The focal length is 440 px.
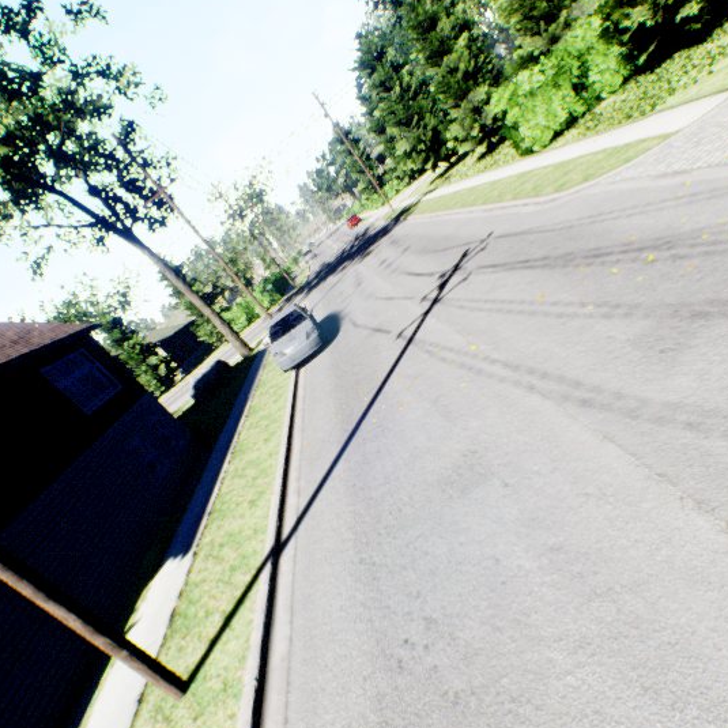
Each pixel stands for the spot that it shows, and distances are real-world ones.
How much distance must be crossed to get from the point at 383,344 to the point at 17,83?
20.6m

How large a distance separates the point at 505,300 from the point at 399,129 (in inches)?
1292

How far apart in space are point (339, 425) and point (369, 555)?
3938 mm

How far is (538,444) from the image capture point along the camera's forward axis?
4.82m

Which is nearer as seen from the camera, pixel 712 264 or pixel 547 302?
pixel 712 264

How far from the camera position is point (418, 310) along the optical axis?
11.6 meters

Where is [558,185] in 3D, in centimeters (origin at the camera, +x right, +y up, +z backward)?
(527, 482, -1213)

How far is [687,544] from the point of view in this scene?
3088 millimetres

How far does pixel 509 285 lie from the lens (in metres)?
8.96

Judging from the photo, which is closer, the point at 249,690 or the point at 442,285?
the point at 249,690

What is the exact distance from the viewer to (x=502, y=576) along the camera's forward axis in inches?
149

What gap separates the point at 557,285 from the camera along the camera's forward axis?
24.9 feet

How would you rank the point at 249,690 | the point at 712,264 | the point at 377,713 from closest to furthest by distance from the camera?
the point at 377,713, the point at 249,690, the point at 712,264

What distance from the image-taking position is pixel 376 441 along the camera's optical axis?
7.30 metres

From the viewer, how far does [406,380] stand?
335 inches

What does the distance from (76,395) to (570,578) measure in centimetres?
2038

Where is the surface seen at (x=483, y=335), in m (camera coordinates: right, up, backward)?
(2.13, 0.50, -7.88)

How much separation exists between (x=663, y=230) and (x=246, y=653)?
8188mm

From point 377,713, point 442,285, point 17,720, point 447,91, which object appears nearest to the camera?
point 377,713

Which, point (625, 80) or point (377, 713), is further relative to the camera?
point (625, 80)

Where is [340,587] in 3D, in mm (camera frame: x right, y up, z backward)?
(-276, -2610, -4998)

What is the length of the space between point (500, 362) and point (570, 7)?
23.6m

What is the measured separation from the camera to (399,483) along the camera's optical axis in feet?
19.4
